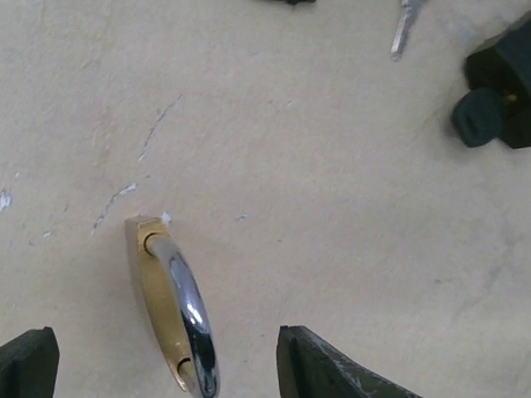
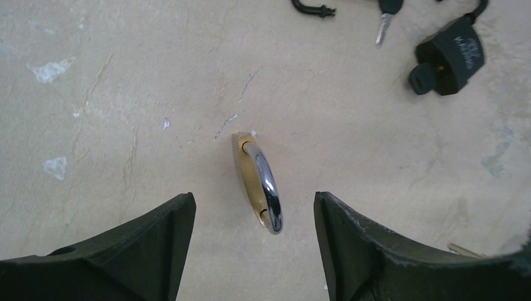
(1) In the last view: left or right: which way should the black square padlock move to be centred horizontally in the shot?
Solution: left
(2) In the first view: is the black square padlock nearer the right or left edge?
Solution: right
